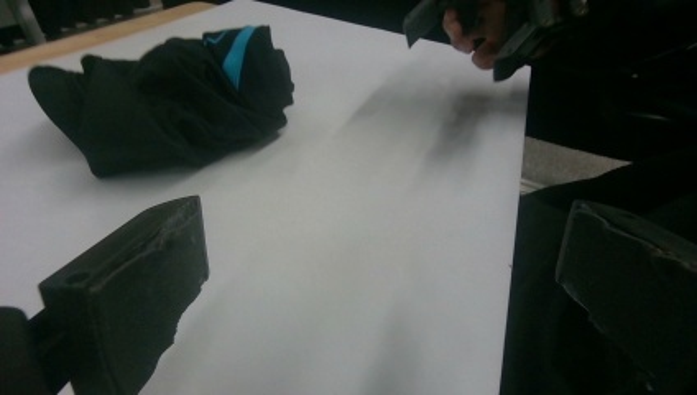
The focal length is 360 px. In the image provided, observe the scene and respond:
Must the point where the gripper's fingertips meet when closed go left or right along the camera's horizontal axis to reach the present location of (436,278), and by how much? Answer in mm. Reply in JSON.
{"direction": "right", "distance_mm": 45}

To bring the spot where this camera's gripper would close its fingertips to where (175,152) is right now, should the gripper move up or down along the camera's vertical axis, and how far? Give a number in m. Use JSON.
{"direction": "up", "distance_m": 0.039}

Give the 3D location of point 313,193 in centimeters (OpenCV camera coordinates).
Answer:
(-2.7, -0.3, 26.9)

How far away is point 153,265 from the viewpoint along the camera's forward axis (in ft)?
0.228

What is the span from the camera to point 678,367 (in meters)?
0.061

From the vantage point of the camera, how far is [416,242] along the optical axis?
243mm

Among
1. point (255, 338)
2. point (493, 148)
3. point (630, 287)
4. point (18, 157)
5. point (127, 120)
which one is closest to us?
point (630, 287)

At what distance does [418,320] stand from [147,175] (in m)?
0.215

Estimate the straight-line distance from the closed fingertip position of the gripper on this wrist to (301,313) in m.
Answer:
0.105

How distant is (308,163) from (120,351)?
241 millimetres

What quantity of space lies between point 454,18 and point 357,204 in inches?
7.65

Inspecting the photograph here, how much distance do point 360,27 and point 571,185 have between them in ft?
1.278

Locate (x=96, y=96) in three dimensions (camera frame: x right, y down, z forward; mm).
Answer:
(-161, -65, 226)

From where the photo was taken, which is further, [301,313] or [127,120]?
[127,120]

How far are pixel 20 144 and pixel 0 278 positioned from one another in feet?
0.454

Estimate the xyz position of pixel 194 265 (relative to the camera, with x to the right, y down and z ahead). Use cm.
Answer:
(-3.6, 1.6, 8.3)

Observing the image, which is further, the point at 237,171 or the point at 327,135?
the point at 327,135

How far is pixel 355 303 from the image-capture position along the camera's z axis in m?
0.204

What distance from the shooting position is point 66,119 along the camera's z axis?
0.242 metres

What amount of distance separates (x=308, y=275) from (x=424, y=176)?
13.8 cm

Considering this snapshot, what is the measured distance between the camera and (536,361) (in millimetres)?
215

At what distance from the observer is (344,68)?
1.465 feet

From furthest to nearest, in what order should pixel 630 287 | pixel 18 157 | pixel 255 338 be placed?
pixel 18 157, pixel 255 338, pixel 630 287

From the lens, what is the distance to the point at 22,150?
270 millimetres

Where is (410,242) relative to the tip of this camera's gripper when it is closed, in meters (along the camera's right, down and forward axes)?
(0.032, 0.023, 0.129)

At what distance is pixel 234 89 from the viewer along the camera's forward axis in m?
0.268

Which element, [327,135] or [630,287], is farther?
[327,135]
